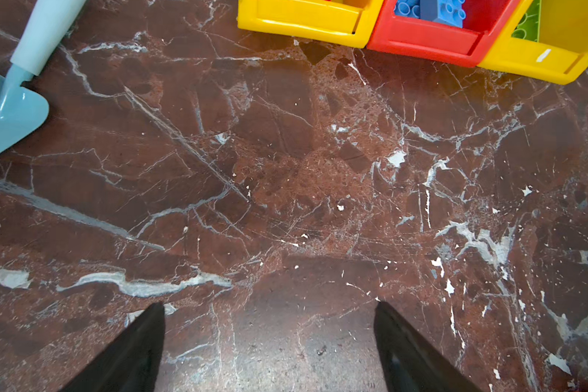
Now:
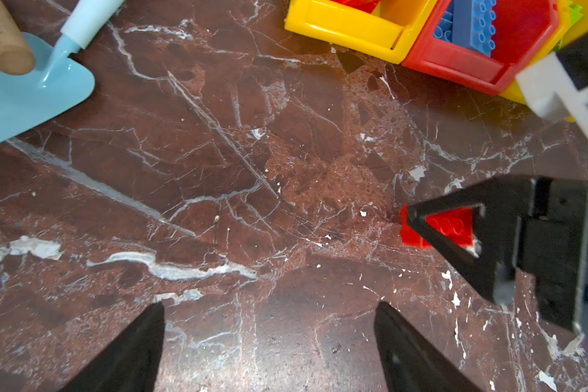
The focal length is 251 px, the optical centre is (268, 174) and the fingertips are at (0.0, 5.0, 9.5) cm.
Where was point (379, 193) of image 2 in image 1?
[356, 184]
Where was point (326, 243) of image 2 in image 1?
[303, 242]
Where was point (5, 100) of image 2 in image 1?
out of view
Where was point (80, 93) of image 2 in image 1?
[36, 120]
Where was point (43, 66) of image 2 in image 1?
out of view
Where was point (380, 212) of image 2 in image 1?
[359, 204]
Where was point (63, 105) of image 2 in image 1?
[18, 133]
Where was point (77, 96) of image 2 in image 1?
[32, 123]
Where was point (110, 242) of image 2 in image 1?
[78, 265]
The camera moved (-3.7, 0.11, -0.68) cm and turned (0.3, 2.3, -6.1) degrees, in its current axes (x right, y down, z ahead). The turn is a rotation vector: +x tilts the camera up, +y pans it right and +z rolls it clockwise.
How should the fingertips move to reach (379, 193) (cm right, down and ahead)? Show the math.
Match in image 1: (356, 184)
Lens distortion: small
Without the rotation = (356, 184) rotated by (-0.3, -2.3, 6.1) degrees = (343, 194)
Parallax in x = 343 - 379 = -36 px
Pixels from centre = 343 - 268 = 75 px
Depth = (focal length * move right - pixels from centre * move ahead) / parallax = (251 * (-3.7) - 75 * (-0.68)) / (-36) = (-928.7 - (-51)) / (-36) = -877.7 / (-36) = 24.4 cm
Right of the camera = (x - centre x) * depth / focal length = (379 - 268) * 24.4 / 251 = 10.8 cm
Down from the camera = (y - centre y) * depth / focal length = (193 - 174) * 24.4 / 251 = 1.8 cm
From the fingertips = (right, down, depth) - fingertips = (10.8, 1.8, 24.4) - (0.0, 5.0, 9.5) = (10.8, -3.2, 14.9) cm
Between the fingers? no
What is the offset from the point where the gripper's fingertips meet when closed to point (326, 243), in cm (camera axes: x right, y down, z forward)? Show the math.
Match in image 1: (303, 242)
Lens distortion: small
Without the rotation = (303, 242) rotated by (-0.3, -2.3, 6.1) degrees = (285, 246)
Parallax in x = 285 - 326 = -41 px
Pixels from centre = 285 - 268 = 17 px
Depth = (focal length * move right - pixels from centre * move ahead) / parallax = (251 * (-3.7) - 17 * (-0.68)) / (-41) = (-928.7 - (-11.56)) / (-41) = -917.14 / (-41) = 22.4 cm
Right of the camera: about 5.2 cm
Down from the camera: about 5.7 cm
From the fingertips = (right, down, depth) - fingertips = (5.2, 5.7, 22.4) - (0.0, 5.0, 9.5) = (5.2, 0.7, 12.9) cm
Between the fingers? no
